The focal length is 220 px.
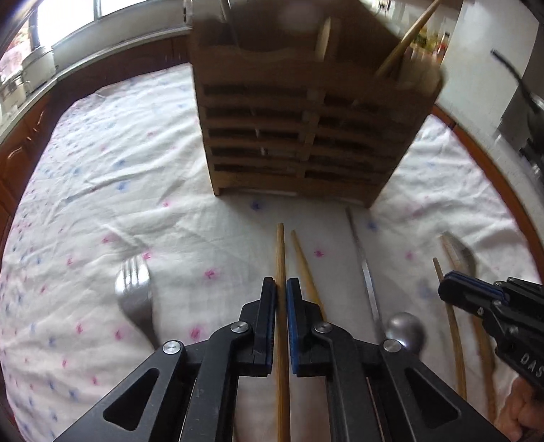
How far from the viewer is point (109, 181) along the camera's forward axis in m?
0.181

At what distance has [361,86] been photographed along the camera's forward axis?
98mm

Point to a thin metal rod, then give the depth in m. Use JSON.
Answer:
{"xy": [364, 266], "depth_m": 0.153}

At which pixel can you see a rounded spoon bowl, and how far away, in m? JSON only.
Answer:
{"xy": [405, 331], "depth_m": 0.123}

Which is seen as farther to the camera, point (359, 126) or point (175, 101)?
point (175, 101)

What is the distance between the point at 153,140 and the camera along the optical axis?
0.218 meters

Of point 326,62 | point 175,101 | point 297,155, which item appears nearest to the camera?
point 326,62

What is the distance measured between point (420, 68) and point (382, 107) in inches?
2.01

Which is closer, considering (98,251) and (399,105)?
(399,105)

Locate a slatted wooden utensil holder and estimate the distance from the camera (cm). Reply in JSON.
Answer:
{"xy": [299, 134], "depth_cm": 13.0}

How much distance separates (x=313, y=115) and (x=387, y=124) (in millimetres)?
48

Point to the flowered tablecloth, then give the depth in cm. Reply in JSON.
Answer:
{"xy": [117, 184], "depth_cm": 18.0}

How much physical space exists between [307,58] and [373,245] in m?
0.143

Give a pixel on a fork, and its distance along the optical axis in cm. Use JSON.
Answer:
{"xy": [134, 291], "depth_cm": 12.0}

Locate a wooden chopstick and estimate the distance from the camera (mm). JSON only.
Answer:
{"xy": [280, 256], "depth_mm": 144}

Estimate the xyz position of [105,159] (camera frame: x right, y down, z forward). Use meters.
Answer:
(-0.198, -0.075, 0.200)

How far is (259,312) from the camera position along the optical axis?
0.284ft

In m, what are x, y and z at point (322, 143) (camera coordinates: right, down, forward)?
(0.033, -0.051, 0.136)

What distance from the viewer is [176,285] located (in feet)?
0.442

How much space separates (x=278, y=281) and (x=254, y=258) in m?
0.029

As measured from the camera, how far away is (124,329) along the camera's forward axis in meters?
0.111

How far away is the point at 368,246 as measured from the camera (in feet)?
0.538

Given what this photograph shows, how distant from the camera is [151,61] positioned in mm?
761
